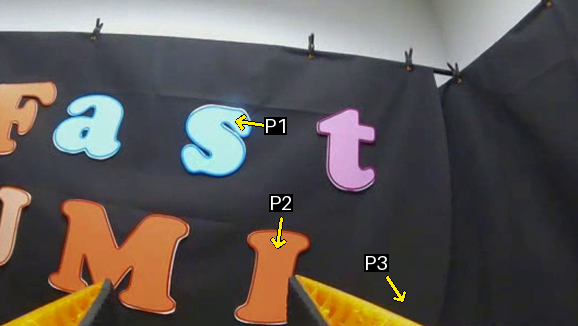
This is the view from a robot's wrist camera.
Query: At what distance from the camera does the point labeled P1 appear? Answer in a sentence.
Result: It's 77.4 cm away.
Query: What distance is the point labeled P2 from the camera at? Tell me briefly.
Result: 69.6 cm, roughly.
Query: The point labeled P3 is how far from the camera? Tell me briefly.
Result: Approximately 70.8 cm.
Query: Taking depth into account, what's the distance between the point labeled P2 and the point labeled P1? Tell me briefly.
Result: roughly 31.2 cm
